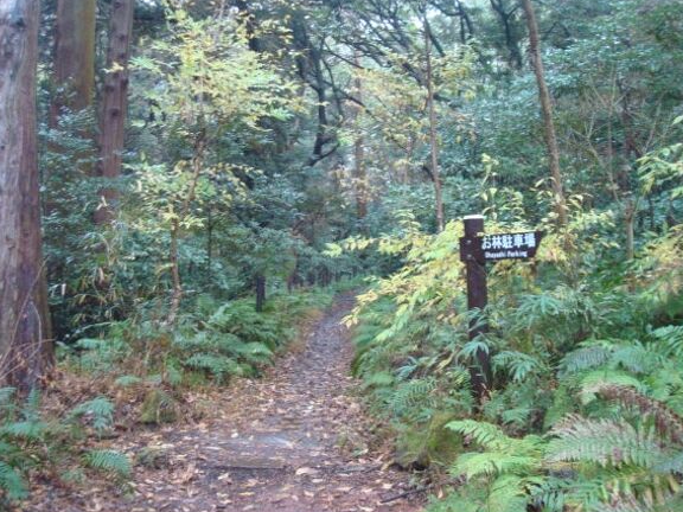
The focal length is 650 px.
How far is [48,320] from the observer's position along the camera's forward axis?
24.5 ft

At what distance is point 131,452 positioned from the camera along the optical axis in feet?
20.1

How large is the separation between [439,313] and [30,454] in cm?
408

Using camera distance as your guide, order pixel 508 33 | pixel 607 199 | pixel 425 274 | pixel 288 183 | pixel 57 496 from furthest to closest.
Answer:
pixel 508 33 > pixel 288 183 > pixel 607 199 > pixel 425 274 > pixel 57 496

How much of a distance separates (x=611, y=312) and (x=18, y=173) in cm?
604

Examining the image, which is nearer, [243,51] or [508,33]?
[243,51]

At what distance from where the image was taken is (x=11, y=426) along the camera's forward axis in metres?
4.84

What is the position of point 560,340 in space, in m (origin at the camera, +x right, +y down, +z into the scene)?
(1.82, 0.71, 5.42)

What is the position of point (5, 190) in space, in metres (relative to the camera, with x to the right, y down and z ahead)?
(-3.53, -0.69, 6.82)

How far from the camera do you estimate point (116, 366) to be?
7.66 meters

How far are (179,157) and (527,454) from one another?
8660 mm

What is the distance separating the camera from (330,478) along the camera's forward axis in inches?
226

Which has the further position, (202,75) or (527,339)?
(202,75)

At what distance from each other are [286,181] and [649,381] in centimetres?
1207

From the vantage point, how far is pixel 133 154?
12.0 metres

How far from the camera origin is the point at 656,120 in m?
9.66

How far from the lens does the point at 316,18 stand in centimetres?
1826

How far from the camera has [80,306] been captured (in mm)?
10311

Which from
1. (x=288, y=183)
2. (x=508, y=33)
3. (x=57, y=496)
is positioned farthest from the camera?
(x=508, y=33)

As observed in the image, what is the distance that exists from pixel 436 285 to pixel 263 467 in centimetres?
236

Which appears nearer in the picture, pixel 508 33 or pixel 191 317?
pixel 191 317

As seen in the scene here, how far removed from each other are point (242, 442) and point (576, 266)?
3.80 metres

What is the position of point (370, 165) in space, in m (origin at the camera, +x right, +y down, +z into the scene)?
(1.00, -3.12, 22.41)
